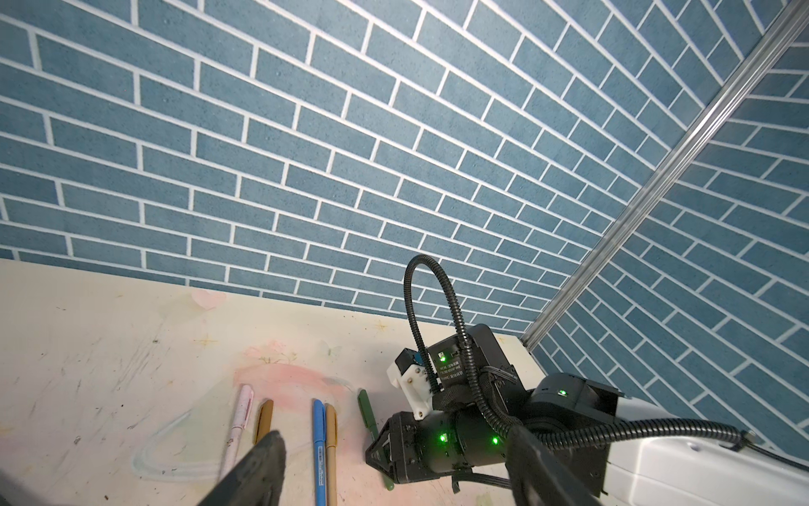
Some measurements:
[request] How far to the left or right of where the gripper is pointing is the green pen near (366, 412)? (in m) Reply in plain English.
[reply] With respect to the gripper tips, the lateral displacement of the green pen near (366, 412) is 0.038 m left.
[request] Can you tell me the distance from the gripper's fingers to the pale pink pen near (245, 394)? (in m) Reply in plain English.
[reply] The pale pink pen near (245, 394) sits 0.373 m from the gripper's fingertips.
[request] What distance is the green pen near (366, 412) from the camera at? (in m) Reply in plain English.
[reply] Seen from the camera, the green pen near (366, 412) lies at a depth of 0.439 m.
